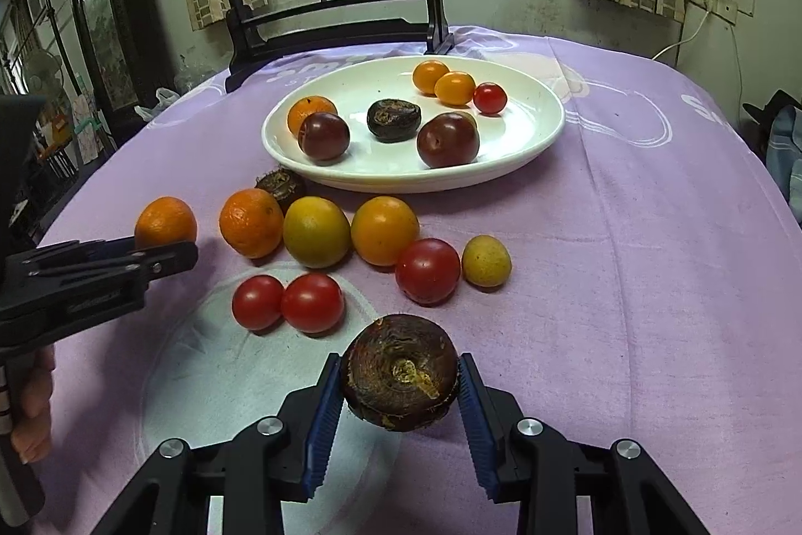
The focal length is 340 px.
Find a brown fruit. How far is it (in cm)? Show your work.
Location: (400, 365)
Opposite edges: (399, 314), (399, 430)
Span in the image = 430 - 314 = 116 px
Actual span ≈ 3.9 cm
Depth = focal length * actual span / span in the image = 340 * 3.9 / 116 = 11.4 cm
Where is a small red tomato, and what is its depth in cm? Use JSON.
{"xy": [256, 297], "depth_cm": 16.0}
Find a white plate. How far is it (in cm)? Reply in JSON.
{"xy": [529, 122], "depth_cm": 25.7}
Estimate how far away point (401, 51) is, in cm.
42.4
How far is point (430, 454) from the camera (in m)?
0.127
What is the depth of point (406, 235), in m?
0.172
